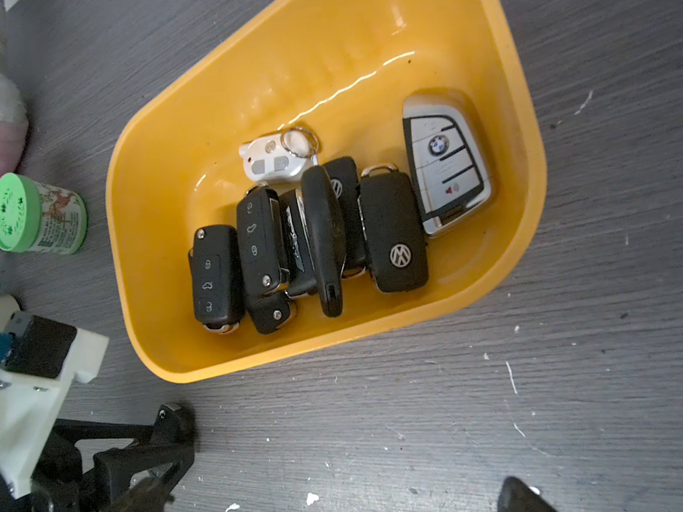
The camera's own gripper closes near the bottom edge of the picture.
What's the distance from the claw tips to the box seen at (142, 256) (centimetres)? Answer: 21.6 centimetres
